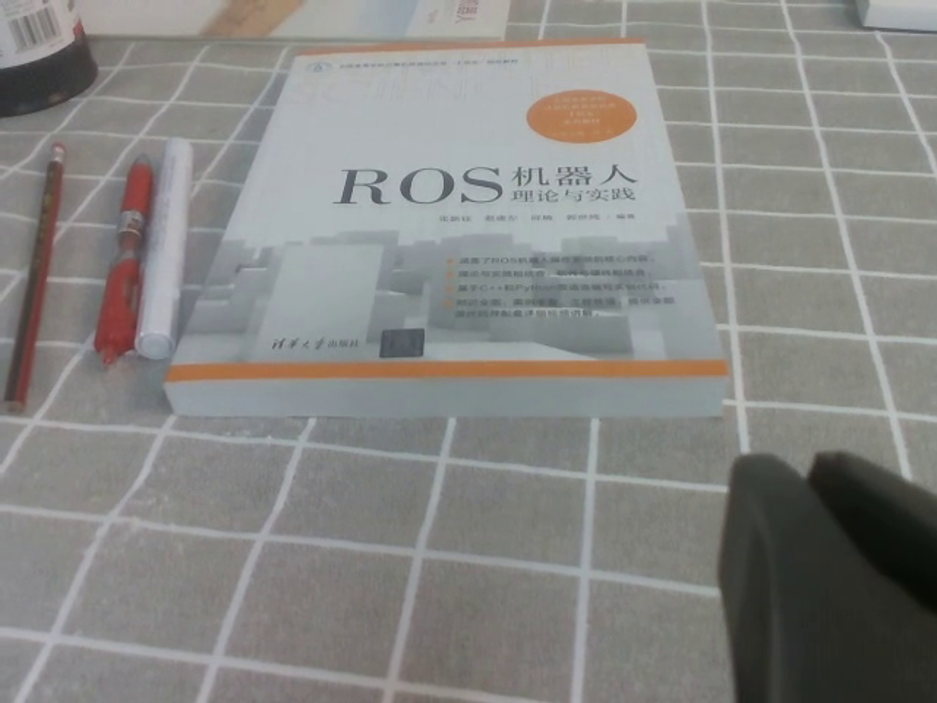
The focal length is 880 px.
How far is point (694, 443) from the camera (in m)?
0.287
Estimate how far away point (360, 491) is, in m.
0.279
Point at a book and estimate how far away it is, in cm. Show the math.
Location: (439, 220)
Opposite edges: (226, 229), (688, 229)
Size in the image = 688 - 226 = 462 px
True size ≈ 18.5 cm
Depth = focal length × true size / size in the image = 880 × 18.5 / 462 = 35.2 cm
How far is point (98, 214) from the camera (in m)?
0.408
